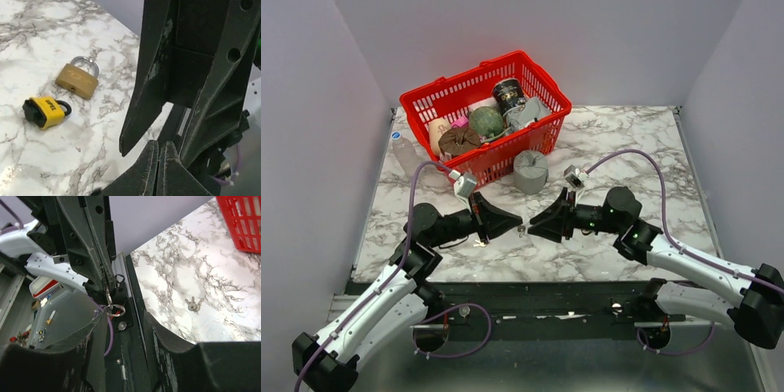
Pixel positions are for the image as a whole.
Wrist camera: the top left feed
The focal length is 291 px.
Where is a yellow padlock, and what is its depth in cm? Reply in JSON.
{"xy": [46, 112], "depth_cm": 42.2}
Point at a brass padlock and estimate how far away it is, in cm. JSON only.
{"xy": [77, 77], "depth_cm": 51.8}
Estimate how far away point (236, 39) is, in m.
0.18
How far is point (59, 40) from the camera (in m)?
0.58
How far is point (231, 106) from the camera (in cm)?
21.1
